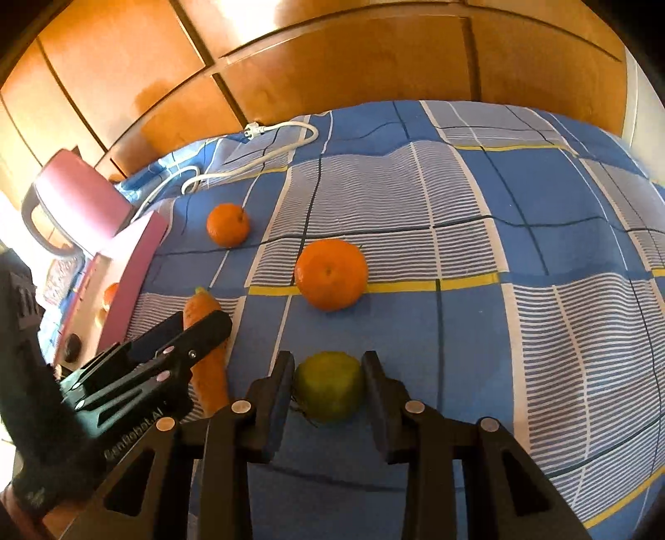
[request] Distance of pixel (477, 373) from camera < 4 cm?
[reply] No.
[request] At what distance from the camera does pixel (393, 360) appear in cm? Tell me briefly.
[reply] Pixel (393, 360) sits about 12.2 cm away.
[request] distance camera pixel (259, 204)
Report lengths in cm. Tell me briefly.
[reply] 23.3 cm, roughly.
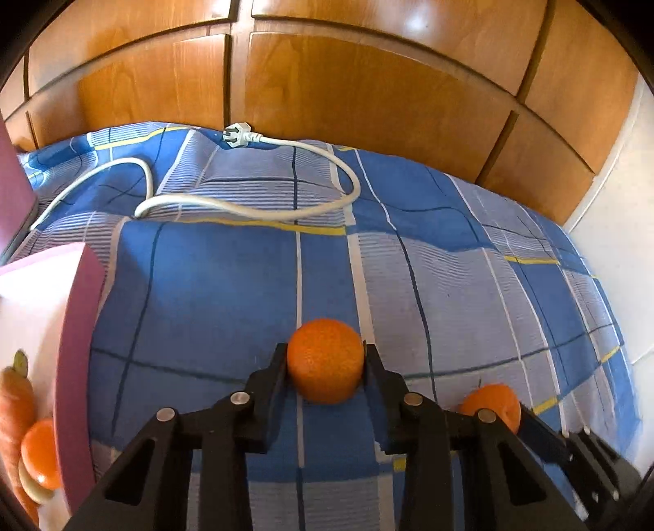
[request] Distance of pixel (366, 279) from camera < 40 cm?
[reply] Yes.
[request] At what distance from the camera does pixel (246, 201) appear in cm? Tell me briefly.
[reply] Pixel (246, 201) sits about 16.7 cm away.
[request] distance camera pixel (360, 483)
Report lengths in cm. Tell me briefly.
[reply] 9.1 cm, roughly.
